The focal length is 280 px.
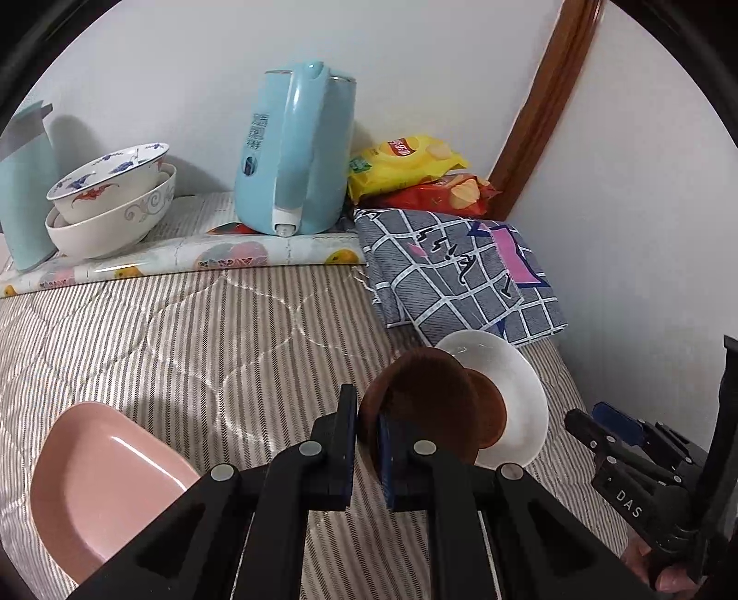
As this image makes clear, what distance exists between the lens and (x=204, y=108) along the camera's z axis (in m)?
0.27

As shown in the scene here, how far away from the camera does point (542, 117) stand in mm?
360

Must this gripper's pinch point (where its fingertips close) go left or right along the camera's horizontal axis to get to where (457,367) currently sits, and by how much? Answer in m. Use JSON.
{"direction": "right", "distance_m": 0.044}

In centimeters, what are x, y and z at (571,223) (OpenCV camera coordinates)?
(37.9, -17.8, 39.5)

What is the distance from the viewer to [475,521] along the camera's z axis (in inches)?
1.80

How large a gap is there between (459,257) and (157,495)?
0.38 meters

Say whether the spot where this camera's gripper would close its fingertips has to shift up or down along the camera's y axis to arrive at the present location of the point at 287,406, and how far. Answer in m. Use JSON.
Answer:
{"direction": "down", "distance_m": 0.033}

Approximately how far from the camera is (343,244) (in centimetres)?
30.5

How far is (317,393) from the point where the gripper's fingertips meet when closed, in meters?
0.10

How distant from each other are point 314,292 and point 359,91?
322 millimetres

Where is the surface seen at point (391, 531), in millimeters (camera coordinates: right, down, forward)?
(20, 155, 166)

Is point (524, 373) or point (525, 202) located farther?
point (525, 202)

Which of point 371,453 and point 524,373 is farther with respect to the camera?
point 524,373

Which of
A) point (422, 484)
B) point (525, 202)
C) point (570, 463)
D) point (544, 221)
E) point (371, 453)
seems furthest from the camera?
point (525, 202)

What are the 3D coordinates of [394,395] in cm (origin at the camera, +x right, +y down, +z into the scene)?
(1.3, 3.4, 12.5)

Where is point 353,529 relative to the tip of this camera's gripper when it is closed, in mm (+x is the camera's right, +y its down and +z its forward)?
(-7, 114, 32)

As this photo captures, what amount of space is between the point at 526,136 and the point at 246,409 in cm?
62.9

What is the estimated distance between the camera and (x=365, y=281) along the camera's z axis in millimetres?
321

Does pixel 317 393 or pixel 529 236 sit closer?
pixel 317 393

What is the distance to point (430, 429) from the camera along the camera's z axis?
12.3 cm

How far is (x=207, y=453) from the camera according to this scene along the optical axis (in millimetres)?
169

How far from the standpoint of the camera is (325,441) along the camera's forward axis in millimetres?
81

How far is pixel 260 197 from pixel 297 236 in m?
0.06

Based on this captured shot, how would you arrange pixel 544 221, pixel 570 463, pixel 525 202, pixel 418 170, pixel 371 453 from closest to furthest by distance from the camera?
1. pixel 371 453
2. pixel 570 463
3. pixel 418 170
4. pixel 544 221
5. pixel 525 202

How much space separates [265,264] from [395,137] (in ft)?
1.04

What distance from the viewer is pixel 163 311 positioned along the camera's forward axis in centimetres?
22.8

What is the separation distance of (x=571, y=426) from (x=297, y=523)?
7.89 inches
